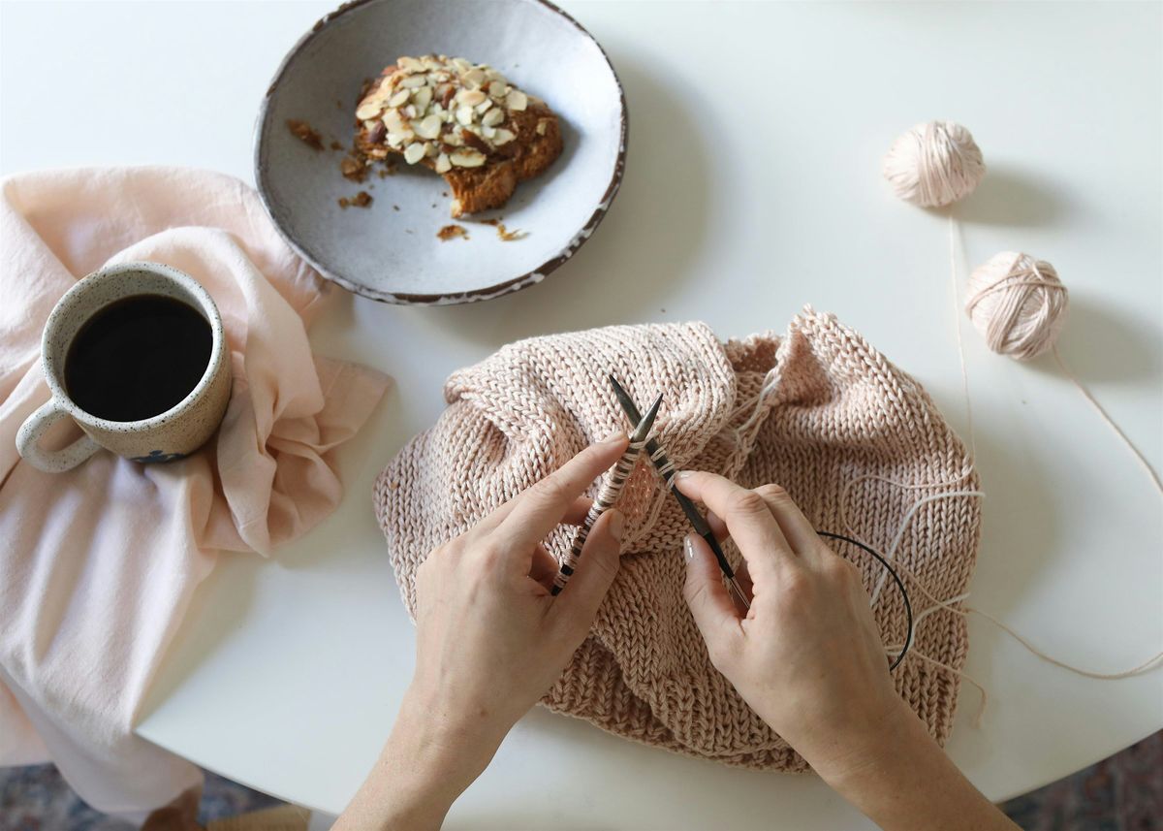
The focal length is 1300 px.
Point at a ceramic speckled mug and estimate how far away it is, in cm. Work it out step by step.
Position in the image: (141, 431)
Endpoints: (58, 471), (186, 276)
Size in the image = √((186 − 58)² + (471 − 276)²) = 233 px
True size ≈ 10.7 cm
Depth = focal length × true size ÷ size in the image = 1300 × 10.7 ÷ 233 = 59.7 cm
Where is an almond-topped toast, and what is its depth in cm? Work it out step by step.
Position in the image: (458, 127)
Endpoints: (362, 94), (556, 157)
Size in the image = √((556 − 362)² + (157 − 94)²) = 204 px
True size ≈ 11.0 cm
Depth = focal length × true size ÷ size in the image = 1300 × 11.0 ÷ 204 = 70.1 cm
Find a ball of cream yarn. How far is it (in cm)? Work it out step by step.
Position in the image: (1017, 303)
Endpoints: (992, 256), (1041, 353)
Size in the image = √((1041 − 992)² + (353 − 256)²) = 109 px
True size ≈ 5.5 cm
Depth = focal length × true size ÷ size in the image = 1300 × 5.5 ÷ 109 = 65.6 cm
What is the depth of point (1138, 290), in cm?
70.0
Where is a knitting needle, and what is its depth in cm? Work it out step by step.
Position in the image: (680, 495)
Endpoints: (611, 375), (748, 608)
Size in the image = √((748 − 611)² + (608 − 375)²) = 270 px
True size ≈ 11.9 cm
Depth = focal length × true size ÷ size in the image = 1300 × 11.9 ÷ 270 = 57.3 cm
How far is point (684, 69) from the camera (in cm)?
75.1
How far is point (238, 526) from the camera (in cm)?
62.4
